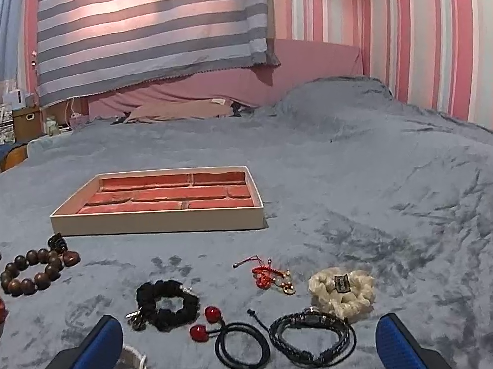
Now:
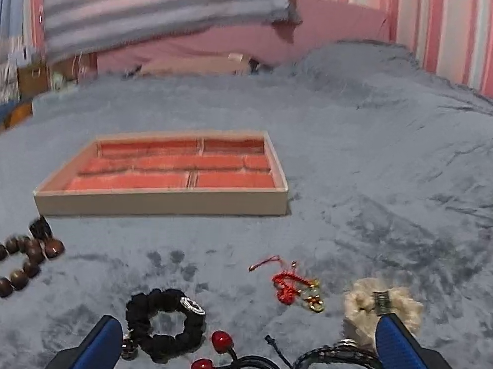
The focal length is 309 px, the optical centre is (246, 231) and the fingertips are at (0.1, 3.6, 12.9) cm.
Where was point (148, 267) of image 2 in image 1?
[152, 268]
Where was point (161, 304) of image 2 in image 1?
[163, 292]
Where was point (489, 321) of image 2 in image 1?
[442, 294]
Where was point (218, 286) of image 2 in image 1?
[209, 279]
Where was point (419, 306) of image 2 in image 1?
[371, 280]
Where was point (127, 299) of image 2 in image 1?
[136, 288]
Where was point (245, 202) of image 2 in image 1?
[229, 219]
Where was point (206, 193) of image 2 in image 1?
[196, 212]
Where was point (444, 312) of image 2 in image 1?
[400, 290]
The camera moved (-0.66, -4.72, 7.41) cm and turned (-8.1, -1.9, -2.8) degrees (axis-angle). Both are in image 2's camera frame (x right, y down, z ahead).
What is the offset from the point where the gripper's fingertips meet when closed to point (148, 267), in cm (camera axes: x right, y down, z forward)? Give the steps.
Same point in image 1: (152, 268)
Lens distortion: small
Corrected for the turn = (152, 268) rotated by (8.1, 1.9, 2.8) degrees = (163, 220)
Disparity in y = 220 − 267 = -47 px
Pixels from centre = 220 − 231 = -11 px
Depth = (focal length × move down − pixels from centre × move ahead) ÷ disparity = (309 × (-4.72) − (-11) × 7.41) ÷ (-47) = (-1458.48 − (-81.51)) ÷ (-47) = -1376.97 ÷ (-47) = 29.3 cm
Right of the camera ≈ -9.7 cm
Down from the camera ≈ 3.5 cm
From the fingertips = (right, down, depth) − fingertips = (-9.7, 3.5, 29.3) − (0.1, 3.6, 12.9) = (-9.8, -0.1, 16.4) cm
Between the fingers? no
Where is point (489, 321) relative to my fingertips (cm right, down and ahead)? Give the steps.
Same point in image 1: (442, 294)
Lens distortion: too large to triangulate
Depth ≈ 22.1 cm
Right of the camera ≈ 23.6 cm
Down from the camera ≈ 8.7 cm
From the fingertips = (right, down, depth) − fingertips = (23.6, 8.7, 22.1) − (0.1, 3.6, 12.9) = (23.5, 5.1, 9.2) cm
Between the fingers? no
